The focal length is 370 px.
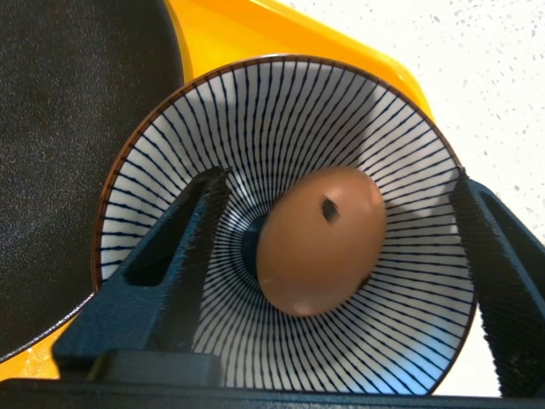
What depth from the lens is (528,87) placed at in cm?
21.2

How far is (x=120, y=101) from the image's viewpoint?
5.78 inches

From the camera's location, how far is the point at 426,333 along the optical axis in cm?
11.2

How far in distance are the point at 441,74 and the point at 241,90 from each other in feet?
0.491

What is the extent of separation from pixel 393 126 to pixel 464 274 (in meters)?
0.052

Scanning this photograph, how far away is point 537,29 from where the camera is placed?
219 millimetres

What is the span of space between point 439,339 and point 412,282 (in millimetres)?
20

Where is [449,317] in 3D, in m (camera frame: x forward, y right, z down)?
(0.110, 0.056, 0.036)

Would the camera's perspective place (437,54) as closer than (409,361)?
No

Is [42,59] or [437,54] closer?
[42,59]

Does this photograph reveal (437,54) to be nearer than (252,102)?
No

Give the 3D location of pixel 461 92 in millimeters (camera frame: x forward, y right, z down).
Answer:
(200, 108, -64)

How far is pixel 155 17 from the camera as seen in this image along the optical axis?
0.472 ft

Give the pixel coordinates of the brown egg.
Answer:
(314,249)

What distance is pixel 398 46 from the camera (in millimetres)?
196

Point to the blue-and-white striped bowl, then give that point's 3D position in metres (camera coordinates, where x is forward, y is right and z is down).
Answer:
(281, 107), at (0.105, 0.003, -0.028)

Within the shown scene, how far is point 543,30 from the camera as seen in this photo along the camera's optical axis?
0.722ft

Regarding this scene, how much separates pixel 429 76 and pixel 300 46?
77 millimetres

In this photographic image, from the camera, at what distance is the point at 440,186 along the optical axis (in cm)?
10.6
